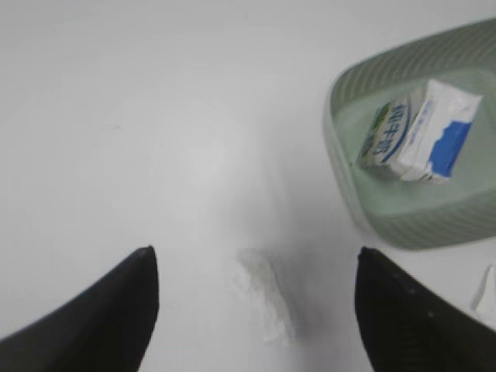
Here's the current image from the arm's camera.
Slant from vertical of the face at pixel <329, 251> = 90 degrees
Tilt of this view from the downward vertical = 2 degrees
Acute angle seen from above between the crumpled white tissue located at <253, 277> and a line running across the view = 68 degrees
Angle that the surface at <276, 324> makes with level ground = 24 degrees
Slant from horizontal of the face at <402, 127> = 86 degrees
